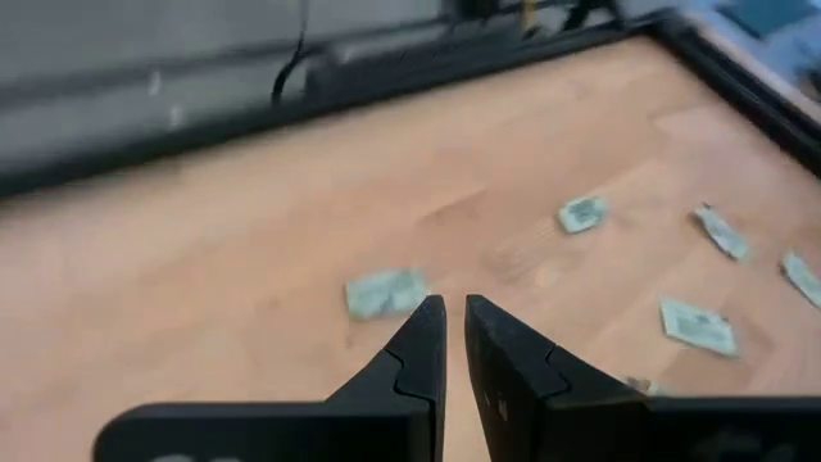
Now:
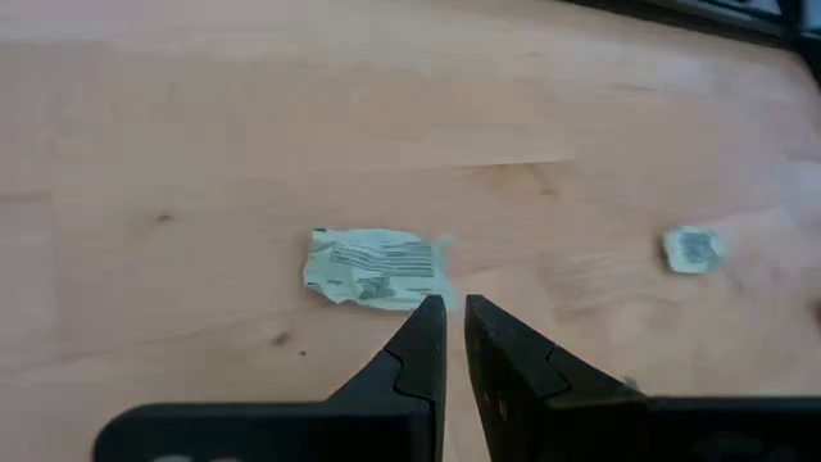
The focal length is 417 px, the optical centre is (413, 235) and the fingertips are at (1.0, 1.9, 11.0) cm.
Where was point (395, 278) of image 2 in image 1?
[396, 296]
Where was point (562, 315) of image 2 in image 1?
[502, 283]
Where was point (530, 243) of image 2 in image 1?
[470, 249]
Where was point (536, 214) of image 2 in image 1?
[470, 231]
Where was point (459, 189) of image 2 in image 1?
[417, 234]
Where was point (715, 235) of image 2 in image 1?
[597, 198]
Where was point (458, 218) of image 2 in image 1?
[422, 251]
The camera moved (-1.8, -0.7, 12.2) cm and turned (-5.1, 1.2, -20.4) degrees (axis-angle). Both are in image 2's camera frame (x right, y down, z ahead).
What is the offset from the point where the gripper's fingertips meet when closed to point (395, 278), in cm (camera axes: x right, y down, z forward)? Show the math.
Same point in image 1: (396, 296)
Lens distortion: small
Corrected for the turn = (396, 296) rotated by (5.1, -1.2, 20.4) degrees = (374, 248)
Parallax in y = 248 − 278 = -30 px
Pixels from centre = 248 − 235 = 13 px
Depth = (focal length × move down − pixels from centre × move ahead) / parallax = (417 × (-0.7) − 13 × 12.2) / (-30) = (-291.9 − 158.6) / (-30) = -450.5 / (-30) = 15.0 cm
Right of the camera = (x − centre x) × depth / focal length = (395 − 413) × 15.0 / 417 = -0.6 cm
Down from the camera = (y − centre y) × depth / focal length = (278 − 235) × 15.0 / 417 = 1.5 cm
From the fingertips = (right, down, depth) − fingertips = (-0.6, 1.5, 15.0) − (1.0, 1.9, 11.0) = (-1.6, -0.4, 4.0) cm
Between the fingers? no
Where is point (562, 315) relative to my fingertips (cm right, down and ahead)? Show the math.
Same point in image 1: (502, 283)
Lens distortion: small
Corrected for the turn = (502, 283) rotated by (5.1, -1.2, 20.4) degrees = (477, 272)
Parallax in x = 477 − 562 = -85 px
Pixels from centre = 477 − 413 = 64 px
Depth = (focal length × move right − pixels from centre × move ahead) / parallax = (417 × (-1.8) − 64 × 12.2) / (-85) = (-750.6 − 780.8) / (-85) = -1531.4 / (-85) = 18.0 cm
Right of the camera = (x − centre x) × depth / focal length = (562 − 413) × 18.0 / 417 = 6.4 cm
Down from the camera = (y − centre y) × depth / focal length = (315 − 235) × 18.0 / 417 = 3.5 cm
From the fingertips = (right, down, depth) − fingertips = (6.4, 3.5, 18.0) − (1.0, 1.9, 11.0) = (5.4, 1.6, 7.0) cm
Between the fingers? no
